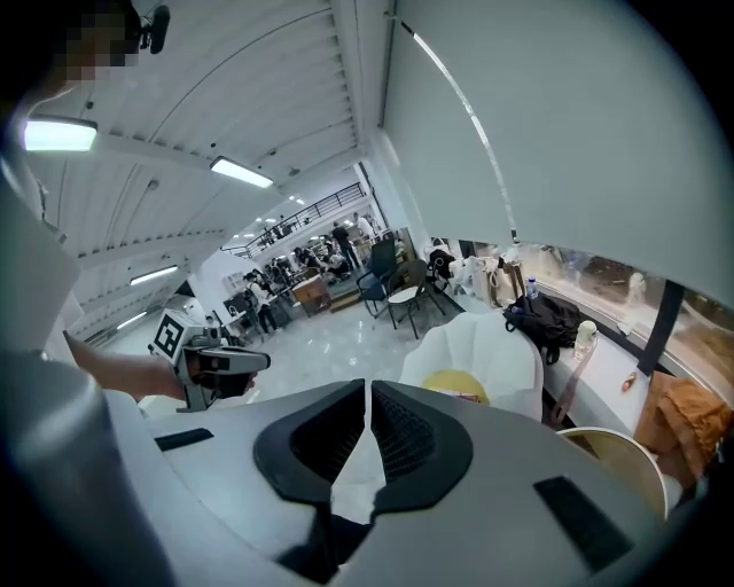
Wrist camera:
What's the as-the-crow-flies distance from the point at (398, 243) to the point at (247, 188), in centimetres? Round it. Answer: approx 285 centimetres
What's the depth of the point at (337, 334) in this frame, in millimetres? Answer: That's 2478 millimetres.
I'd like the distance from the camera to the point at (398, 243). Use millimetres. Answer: The point at (398, 243) sits about 2751 millimetres away.
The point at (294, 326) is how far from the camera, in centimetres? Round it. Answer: The point at (294, 326) sits about 353 centimetres away.
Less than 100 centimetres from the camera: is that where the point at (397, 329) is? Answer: No
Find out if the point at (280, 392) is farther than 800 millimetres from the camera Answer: Yes
